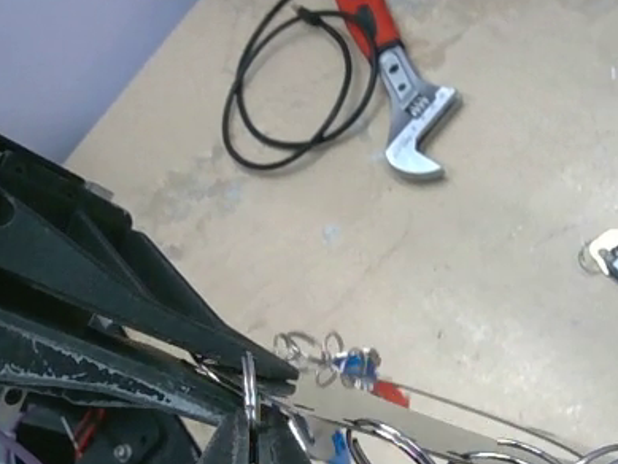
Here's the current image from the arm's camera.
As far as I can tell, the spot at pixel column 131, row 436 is 519 mm from the camera.
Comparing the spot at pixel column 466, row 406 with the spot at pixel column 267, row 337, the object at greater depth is the spot at pixel column 267, row 337.
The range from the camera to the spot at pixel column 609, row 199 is 425 mm.
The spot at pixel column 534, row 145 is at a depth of 465 mm.
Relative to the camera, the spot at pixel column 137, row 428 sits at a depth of 518 mm.
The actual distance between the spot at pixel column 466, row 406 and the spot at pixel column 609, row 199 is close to 150 mm.
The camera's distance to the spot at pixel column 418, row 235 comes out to 479 mm.
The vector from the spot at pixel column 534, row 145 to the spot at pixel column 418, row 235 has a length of 95 mm.
